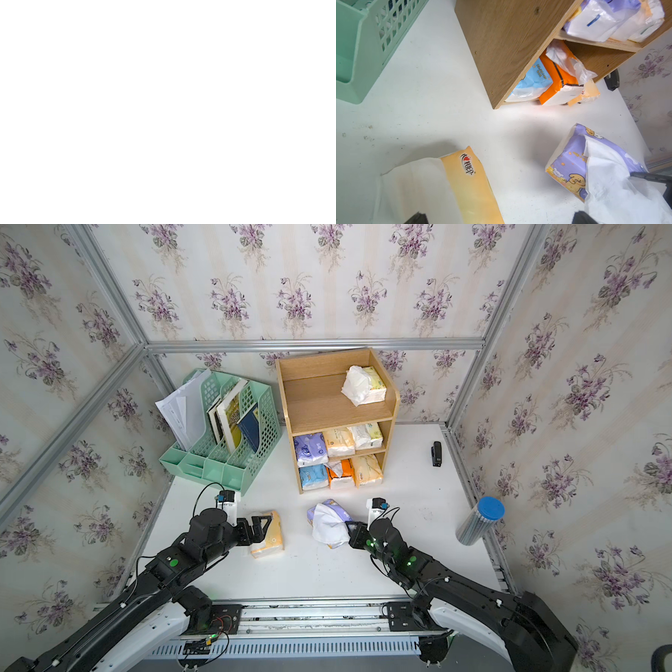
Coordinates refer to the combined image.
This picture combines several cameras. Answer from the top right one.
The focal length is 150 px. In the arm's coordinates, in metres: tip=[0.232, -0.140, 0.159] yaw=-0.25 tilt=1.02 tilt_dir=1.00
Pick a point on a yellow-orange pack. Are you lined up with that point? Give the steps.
Yellow-orange pack: pixel (474, 194)
Where the gripper would land if it went straight down: (463, 218)
Error right in the picture ~ 0.012 m
Error up in the picture ~ 0.024 m
Picture right, in the arm's axes = (cos(yaw), sin(yaw)) = (cos(-0.25), sin(-0.25)) = (0.969, -0.247)
Picture up, in the arm's axes = (-sin(yaw), cos(yaw)) = (0.247, 0.969)
Move = error right * picture right + error up * picture up = 0.012 * (0.969, -0.247) + 0.024 * (0.247, 0.969) = (0.018, 0.020) m
New position = tip + move = (0.232, -0.140) + (0.018, 0.020) = (0.250, -0.120) m
Length of the move = sqrt(0.018**2 + 0.020**2) = 0.027 m
Lined up (within 0.02 m)? 0.027 >= 0.02, so no
